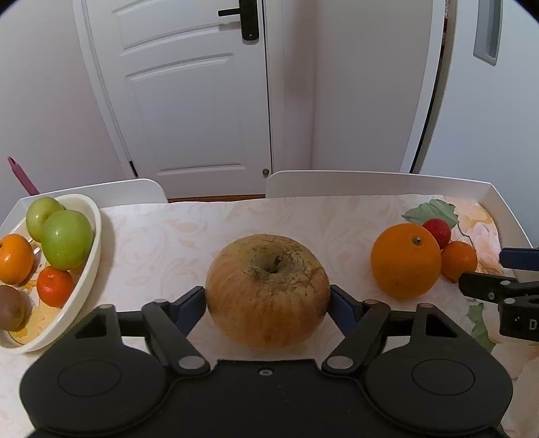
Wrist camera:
Estimate the distance from the camera to the big brownish apple located at 268,291. [centimetres]
=> Approximately 11.7 centimetres
How much is the width of the big brownish apple located at 268,291 in centimetres?
=> Approximately 6.6 centimetres
What's the distance to the white door located at 189,94 from the camera position in centimetres?
=> Approximately 95.3 centimetres
Quick check: how far is the big brownish apple located at 268,291 from the white bowl located at 86,266 in centimetres?
=> Approximately 15.8 centimetres
